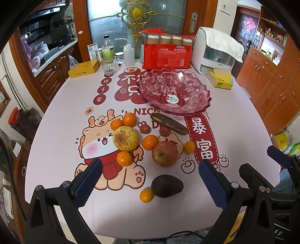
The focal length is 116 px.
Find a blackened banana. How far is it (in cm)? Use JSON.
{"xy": [169, 124], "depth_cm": 31.7}
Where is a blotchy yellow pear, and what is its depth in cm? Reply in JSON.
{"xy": [125, 138], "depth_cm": 28.1}
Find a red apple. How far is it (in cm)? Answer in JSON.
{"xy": [165, 154], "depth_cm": 26.3}
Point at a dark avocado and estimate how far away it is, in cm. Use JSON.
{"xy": [167, 185], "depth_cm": 22.3}
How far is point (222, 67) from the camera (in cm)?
50.4
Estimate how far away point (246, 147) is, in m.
0.332
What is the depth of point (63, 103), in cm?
41.8
